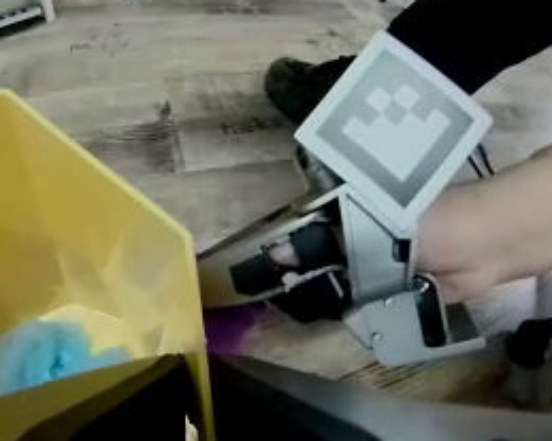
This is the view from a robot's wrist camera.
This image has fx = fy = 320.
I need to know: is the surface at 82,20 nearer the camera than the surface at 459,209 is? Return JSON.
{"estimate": false}
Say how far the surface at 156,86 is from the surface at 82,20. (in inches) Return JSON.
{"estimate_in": 10.8}
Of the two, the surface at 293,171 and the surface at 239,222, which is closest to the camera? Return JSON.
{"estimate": "surface at 239,222"}
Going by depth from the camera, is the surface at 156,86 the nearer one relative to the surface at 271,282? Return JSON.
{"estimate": false}
